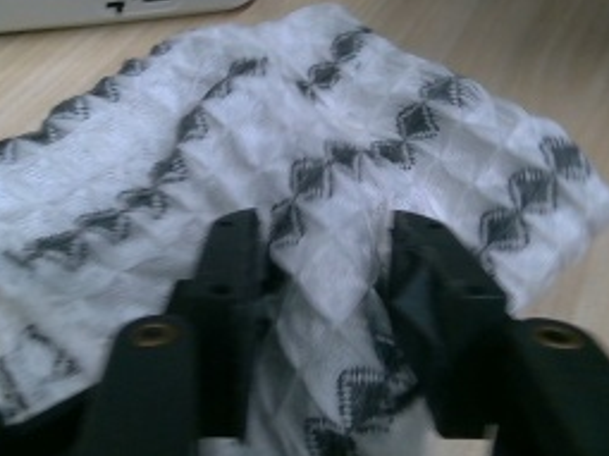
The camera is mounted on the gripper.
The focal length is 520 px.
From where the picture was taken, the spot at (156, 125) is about 11cm away.
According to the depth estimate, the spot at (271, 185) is 10cm from the camera.
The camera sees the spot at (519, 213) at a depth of 10cm.
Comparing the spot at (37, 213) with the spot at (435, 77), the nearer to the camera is the spot at (37, 213).
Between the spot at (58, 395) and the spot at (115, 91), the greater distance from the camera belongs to the spot at (115, 91).
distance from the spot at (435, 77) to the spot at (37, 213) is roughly 9cm
